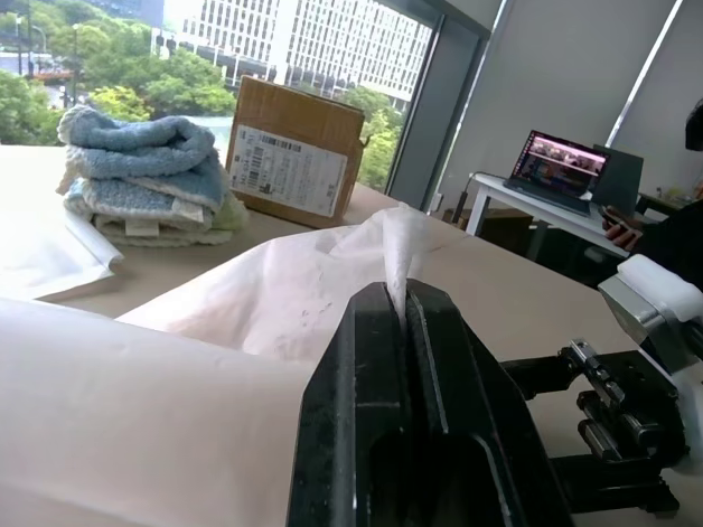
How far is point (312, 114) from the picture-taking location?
46.0 centimetres

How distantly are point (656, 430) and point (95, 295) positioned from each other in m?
0.309

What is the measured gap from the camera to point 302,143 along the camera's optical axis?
0.470m

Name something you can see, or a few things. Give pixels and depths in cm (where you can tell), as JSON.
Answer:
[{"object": "white fabric", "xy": [401, 250], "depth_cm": 9.8}, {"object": "open laptop", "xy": [560, 170]}]

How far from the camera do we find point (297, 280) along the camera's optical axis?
13.3cm

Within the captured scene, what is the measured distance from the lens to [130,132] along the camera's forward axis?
1.157ft

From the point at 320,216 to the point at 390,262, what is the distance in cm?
40.4

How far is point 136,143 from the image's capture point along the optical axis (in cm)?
35.4

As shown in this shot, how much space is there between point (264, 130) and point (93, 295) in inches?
10.27

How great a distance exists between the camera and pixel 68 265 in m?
0.287

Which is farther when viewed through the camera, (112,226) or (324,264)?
(112,226)

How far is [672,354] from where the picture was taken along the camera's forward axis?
0.183 metres

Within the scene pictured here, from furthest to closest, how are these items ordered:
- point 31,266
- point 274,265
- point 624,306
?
point 31,266 > point 624,306 > point 274,265

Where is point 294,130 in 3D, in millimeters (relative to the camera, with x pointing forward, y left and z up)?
(466, 60, 141)

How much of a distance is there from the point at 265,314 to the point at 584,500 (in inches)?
6.12

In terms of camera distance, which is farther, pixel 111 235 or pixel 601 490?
pixel 111 235

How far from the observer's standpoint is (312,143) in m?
0.469

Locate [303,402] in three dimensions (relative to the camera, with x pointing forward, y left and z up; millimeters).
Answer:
(65, 7, -21)
